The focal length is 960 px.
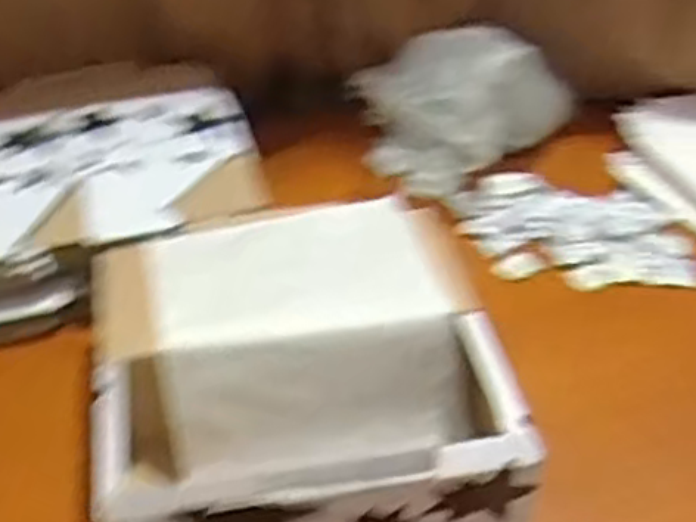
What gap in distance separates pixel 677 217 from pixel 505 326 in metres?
0.271

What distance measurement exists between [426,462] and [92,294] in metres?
0.371

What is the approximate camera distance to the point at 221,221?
0.834 meters

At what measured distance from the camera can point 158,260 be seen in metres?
0.792

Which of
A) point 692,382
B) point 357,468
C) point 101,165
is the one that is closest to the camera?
point 357,468

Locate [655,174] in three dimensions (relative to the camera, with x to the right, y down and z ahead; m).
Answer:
(0.320, -0.089, 1.053)

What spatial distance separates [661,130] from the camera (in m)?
1.110

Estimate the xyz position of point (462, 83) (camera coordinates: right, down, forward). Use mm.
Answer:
(114, -179, 1005)

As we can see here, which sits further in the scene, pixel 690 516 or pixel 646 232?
pixel 646 232

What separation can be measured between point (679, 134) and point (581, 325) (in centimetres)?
35.3

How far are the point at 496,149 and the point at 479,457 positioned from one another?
18.16 inches

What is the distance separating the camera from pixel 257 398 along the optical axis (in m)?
0.707

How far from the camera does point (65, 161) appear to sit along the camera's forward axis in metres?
0.910

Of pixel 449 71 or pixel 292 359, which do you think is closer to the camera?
pixel 292 359

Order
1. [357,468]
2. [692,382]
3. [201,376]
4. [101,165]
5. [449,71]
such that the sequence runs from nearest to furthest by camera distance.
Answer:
[357,468]
[201,376]
[692,382]
[101,165]
[449,71]

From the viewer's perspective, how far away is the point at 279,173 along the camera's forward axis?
1118 mm

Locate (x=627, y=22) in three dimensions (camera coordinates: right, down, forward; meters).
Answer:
(0.340, -0.291, 1.243)

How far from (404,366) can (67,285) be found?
0.317 meters

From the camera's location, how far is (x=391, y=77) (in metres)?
1.015

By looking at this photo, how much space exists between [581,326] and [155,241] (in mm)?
376

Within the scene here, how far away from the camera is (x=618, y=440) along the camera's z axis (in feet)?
2.463

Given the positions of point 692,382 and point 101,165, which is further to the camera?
point 101,165

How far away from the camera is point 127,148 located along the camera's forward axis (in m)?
0.927
